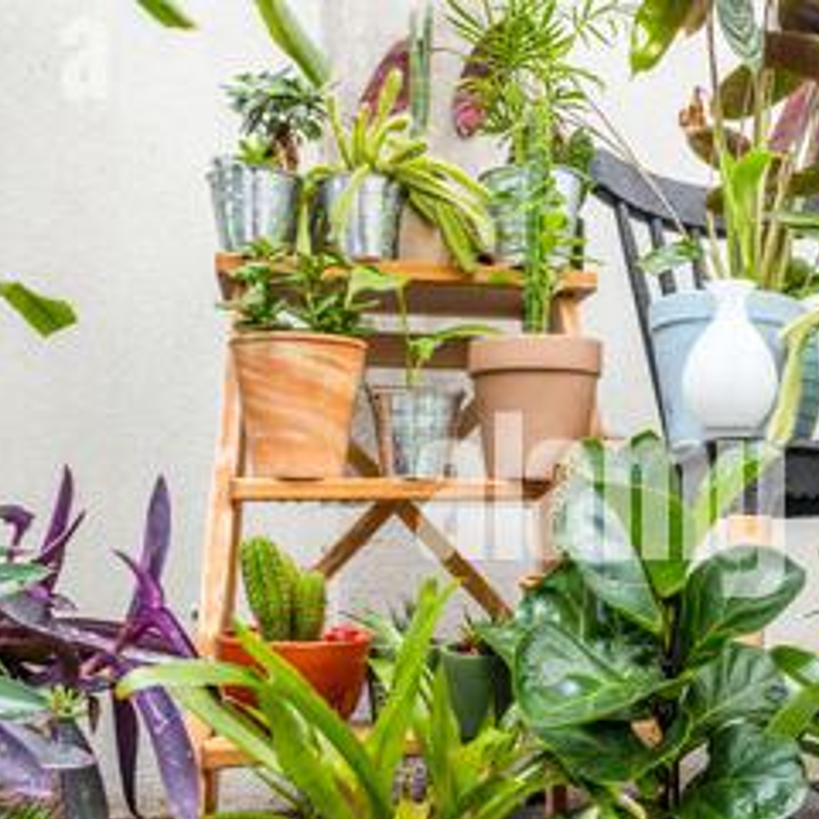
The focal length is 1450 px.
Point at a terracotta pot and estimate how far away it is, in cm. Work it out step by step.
Pixel: (315, 667)
Opposite edges: (220, 660), (363, 667)
Apparent span = sqrt((363 - 220)^2 + (667 - 660)^2) = 143 px
Actual span: about 17.2 cm
Distance from the camera = focal length * actual span / apparent span = 1450 * 17.2 / 143 = 174.4 cm
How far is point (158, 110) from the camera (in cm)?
247.3
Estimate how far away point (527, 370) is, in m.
1.837
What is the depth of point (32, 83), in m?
2.426
